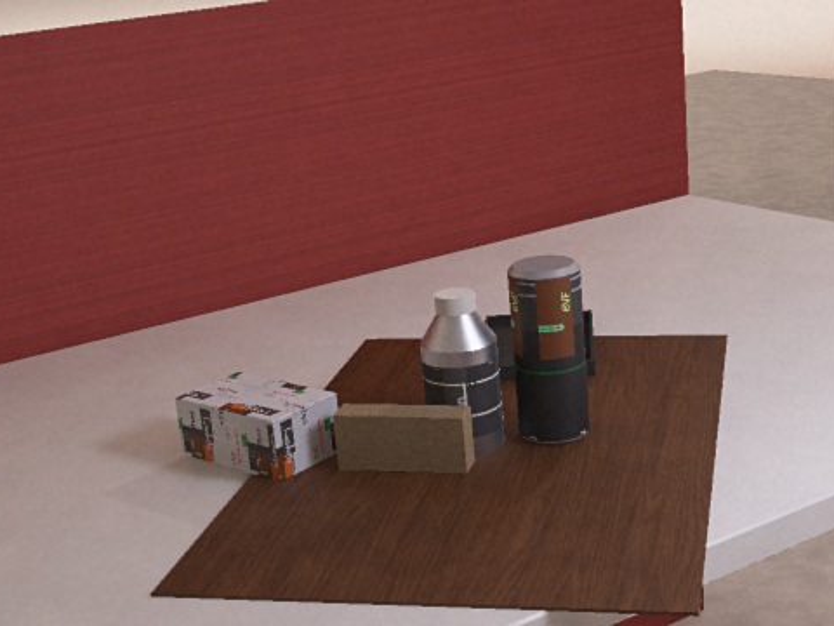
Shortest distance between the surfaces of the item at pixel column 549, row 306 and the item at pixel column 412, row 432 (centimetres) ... 4.7
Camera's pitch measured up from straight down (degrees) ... 73
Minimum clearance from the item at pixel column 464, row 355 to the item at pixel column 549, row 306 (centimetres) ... 1.2
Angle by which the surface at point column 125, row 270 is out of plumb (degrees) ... 0
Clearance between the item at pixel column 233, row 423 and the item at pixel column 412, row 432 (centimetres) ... 1.4
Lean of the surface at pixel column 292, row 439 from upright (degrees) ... 0
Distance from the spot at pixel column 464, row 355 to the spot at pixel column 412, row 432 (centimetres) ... 6.6
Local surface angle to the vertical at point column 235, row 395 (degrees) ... 90
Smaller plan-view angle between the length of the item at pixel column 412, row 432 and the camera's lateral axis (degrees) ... 16
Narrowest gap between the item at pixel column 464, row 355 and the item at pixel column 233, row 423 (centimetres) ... 6.6
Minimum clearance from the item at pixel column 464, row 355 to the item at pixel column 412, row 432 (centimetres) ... 0.6
